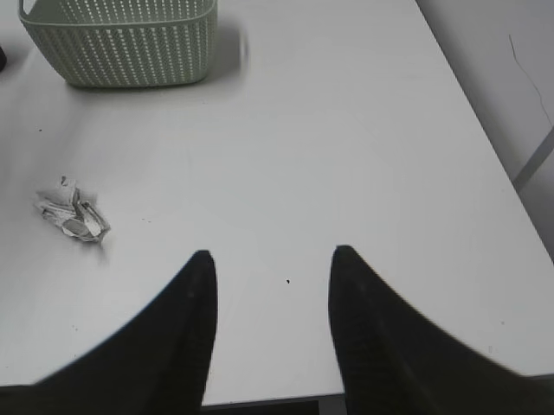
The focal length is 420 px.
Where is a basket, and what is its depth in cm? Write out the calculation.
Position in the image: (100, 43)
Edge pixels: (35, 43), (214, 43)
Apparent size = 214 - 35 = 179 px
True size ≈ 18.6 cm
Depth = focal length · true size / apparent size = 420 · 18.6 / 179 = 43.6 cm
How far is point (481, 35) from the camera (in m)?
0.509
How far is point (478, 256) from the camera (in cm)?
37.9
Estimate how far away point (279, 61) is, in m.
0.541
